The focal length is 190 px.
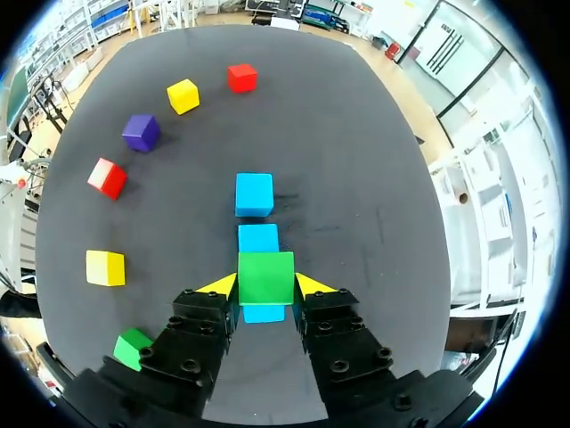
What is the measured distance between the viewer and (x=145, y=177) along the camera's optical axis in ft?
0.539

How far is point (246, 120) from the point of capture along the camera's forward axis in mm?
207

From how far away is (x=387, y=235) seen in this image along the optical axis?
197mm

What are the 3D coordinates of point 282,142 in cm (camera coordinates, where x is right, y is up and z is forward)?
(1.2, 7.4, 20.6)

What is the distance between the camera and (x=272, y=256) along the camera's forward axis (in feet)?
0.336

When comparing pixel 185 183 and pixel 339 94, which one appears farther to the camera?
pixel 339 94

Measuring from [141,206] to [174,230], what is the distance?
46 millimetres

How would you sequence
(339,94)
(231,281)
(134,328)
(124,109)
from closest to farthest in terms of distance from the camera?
1. (231,281)
2. (134,328)
3. (124,109)
4. (339,94)

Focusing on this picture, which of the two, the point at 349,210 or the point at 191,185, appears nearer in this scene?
the point at 191,185

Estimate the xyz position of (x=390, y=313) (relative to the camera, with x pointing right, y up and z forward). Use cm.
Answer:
(14.3, -12.9, 16.8)

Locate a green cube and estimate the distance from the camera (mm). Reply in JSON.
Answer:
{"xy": [265, 277], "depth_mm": 96}

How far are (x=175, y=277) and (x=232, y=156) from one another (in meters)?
0.132

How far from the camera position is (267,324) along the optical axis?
14.7cm

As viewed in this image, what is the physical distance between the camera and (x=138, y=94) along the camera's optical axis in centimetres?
19.5

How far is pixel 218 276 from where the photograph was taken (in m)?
0.152

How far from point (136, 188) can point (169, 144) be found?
0.062m

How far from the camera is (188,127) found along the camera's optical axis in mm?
191

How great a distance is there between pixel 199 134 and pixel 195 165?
4.2 cm
